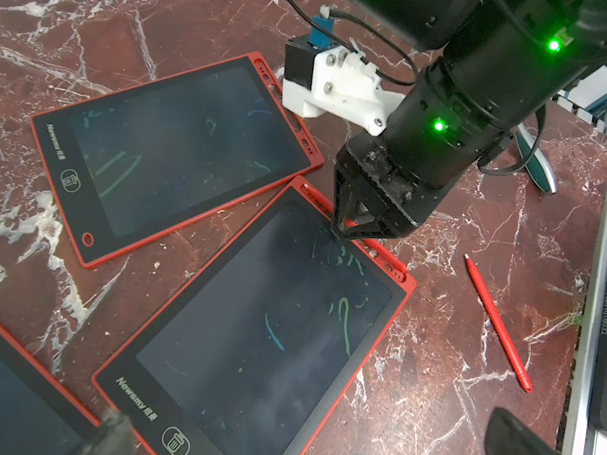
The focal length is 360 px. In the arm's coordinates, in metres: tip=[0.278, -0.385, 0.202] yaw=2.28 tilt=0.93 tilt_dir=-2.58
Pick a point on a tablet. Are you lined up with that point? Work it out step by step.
Tablet: pixel (156, 154)
Where the gripper would land if it went straight down: (258, 413)
Error right in the image: about -0.103 m
Error up in the image: about 0.194 m
Image right, in the arm's axes = (cos(yaw), sin(yaw)) = (cos(2.28), sin(2.28)) = (-0.651, 0.759)
Image up, in the arm's axes = (-sin(yaw), cos(yaw)) = (-0.759, -0.651)
Move = error right * image right + error up * image up = -0.103 * (-0.651, 0.759) + 0.194 * (-0.759, -0.651) = (-0.080, -0.204) m
Goal = tip + move = (0.278, -0.385) + (-0.080, -0.204) = (0.198, -0.589) m
Distance to move = sqrt((-0.080)^2 + (-0.204)^2) = 0.219 m
Lined up (within 0.02 m)? 0.219 >= 0.02, so no
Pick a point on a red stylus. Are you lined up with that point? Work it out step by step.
Red stylus: pixel (474, 271)
Where the gripper would land if it went straight down: (258, 413)
Error right in the image: about 0.195 m
Error up in the image: about 0.111 m
Image right, in the arm's axes = (cos(yaw), sin(yaw)) = (cos(2.28), sin(2.28)) = (-0.651, 0.759)
Image up, in the arm's axes = (-sin(yaw), cos(yaw)) = (-0.759, -0.651)
Move = error right * image right + error up * image up = 0.195 * (-0.651, 0.759) + 0.111 * (-0.759, -0.651) = (-0.211, 0.076) m
Goal = tip + move = (0.278, -0.385) + (-0.211, 0.076) = (0.067, -0.309) m
Distance to move = sqrt((-0.211)^2 + 0.076^2) = 0.224 m
Lined up (within 0.02 m)? 0.224 >= 0.02, so no
